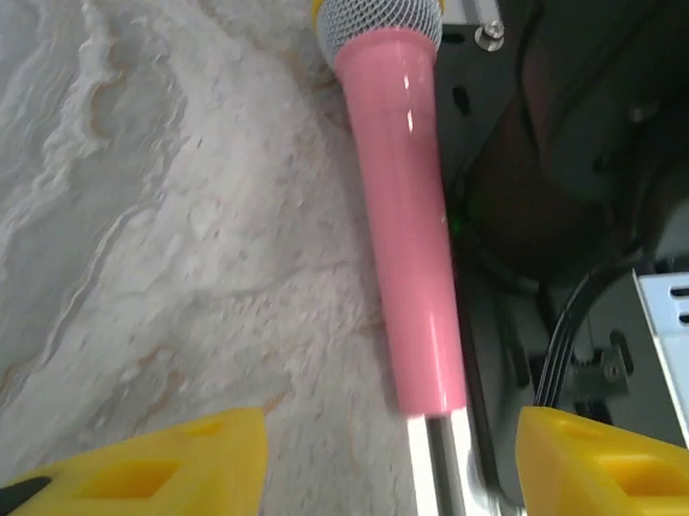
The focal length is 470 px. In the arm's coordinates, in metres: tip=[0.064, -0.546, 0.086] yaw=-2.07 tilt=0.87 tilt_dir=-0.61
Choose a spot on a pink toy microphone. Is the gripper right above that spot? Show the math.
Pink toy microphone: pixel (409, 208)
Going straight down, the gripper lands at: (365, 447)
Gap right in the picture ≈ 0.010 m
Gap up in the picture ≈ 0.073 m
Picture right, in the arm's axes = (cos(yaw), sin(yaw)) = (cos(-2.07), sin(-2.07)) = (-0.479, -0.878)
Picture up, in the arm's axes = (-sin(yaw), cos(yaw)) = (0.878, -0.479)
Move = gap right × picture right + gap up × picture up = 0.010 × (-0.479, -0.878) + 0.073 × (0.878, -0.479) = (0.059, -0.044) m
Goal = tip + move = (0.064, -0.546) + (0.059, -0.044) = (0.123, -0.590) m
Distance to move = √(0.059² + (-0.044)²) = 0.074 m
Lined up (within 0.02 m)? 0.074 ≥ 0.02, so no
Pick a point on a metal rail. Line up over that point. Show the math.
Metal rail: pixel (433, 474)
Going straight down, the gripper lands at: (365, 447)
Gap right in the picture ≈ 0.023 m
Gap up in the picture ≈ -0.008 m
Picture right, in the arm's axes = (cos(yaw), sin(yaw)) = (cos(-2.07), sin(-2.07)) = (-0.479, -0.878)
Picture up, in the arm's axes = (-sin(yaw), cos(yaw)) = (0.878, -0.479)
Move = gap right × picture right + gap up × picture up = 0.023 × (-0.479, -0.878) + (-0.008) × (0.878, -0.479) = (-0.018, -0.016) m
Goal = tip + move = (0.064, -0.546) + (-0.018, -0.016) = (0.046, -0.562) m
Distance to move = √((-0.018)² + (-0.016)²) = 0.024 m
Already lined up (within 0.02 m)? 0.024 ≥ 0.02, so no
